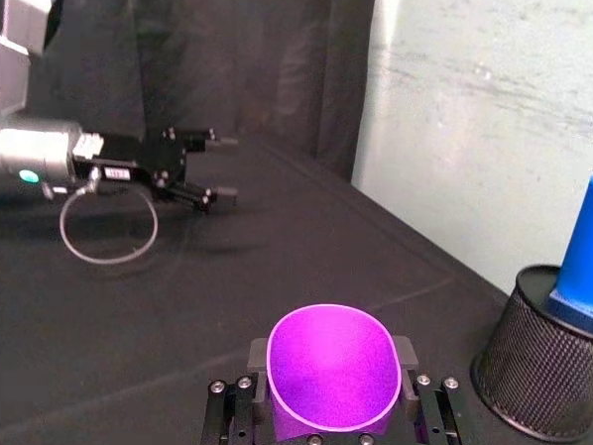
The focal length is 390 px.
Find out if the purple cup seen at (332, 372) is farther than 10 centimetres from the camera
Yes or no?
yes
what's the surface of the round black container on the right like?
fine mesh
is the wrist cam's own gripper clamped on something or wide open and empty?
clamped on something
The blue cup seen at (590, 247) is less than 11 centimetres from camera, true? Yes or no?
no
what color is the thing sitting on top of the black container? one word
Blue
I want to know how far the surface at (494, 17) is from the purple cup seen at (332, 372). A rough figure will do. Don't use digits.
seventy-four centimetres
